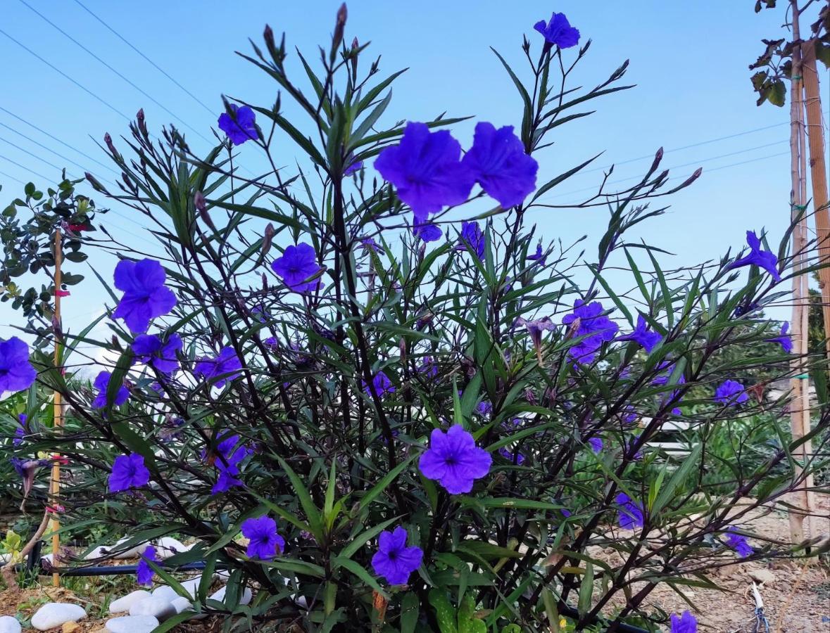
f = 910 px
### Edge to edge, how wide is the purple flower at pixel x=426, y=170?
48 mm

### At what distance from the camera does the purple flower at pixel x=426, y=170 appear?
512 mm

